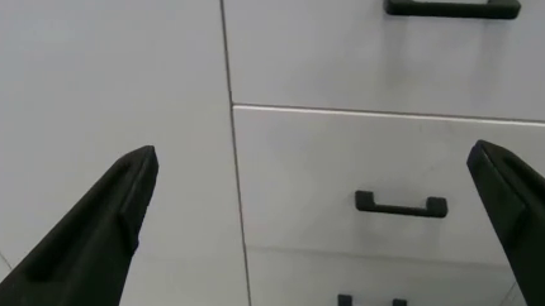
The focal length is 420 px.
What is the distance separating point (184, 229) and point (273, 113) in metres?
0.218

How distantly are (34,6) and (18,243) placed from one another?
36.5 centimetres

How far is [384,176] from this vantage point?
455 mm

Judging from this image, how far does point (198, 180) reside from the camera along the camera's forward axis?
1.601ft

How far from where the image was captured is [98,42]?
40.1 cm

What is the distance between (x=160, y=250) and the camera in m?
0.573

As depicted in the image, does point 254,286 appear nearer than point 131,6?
No

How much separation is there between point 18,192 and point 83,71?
0.220m

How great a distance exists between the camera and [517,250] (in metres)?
0.102

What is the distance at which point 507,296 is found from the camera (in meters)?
0.563

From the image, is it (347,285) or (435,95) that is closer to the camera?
(435,95)

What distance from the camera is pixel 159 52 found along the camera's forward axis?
39.9 cm

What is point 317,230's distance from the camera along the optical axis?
1.697ft

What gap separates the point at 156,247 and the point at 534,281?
0.534m

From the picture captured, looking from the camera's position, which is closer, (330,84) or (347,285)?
(330,84)

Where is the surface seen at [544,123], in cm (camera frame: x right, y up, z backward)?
(27.0, 2.9, -40.1)

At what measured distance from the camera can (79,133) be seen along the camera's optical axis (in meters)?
0.467

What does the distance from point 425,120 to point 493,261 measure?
0.806 feet

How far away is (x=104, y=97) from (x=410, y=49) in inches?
11.95

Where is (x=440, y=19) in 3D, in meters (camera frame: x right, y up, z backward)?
(0.143, 0.113, -0.354)

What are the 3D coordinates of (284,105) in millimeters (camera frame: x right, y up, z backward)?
(13, 47, -418)
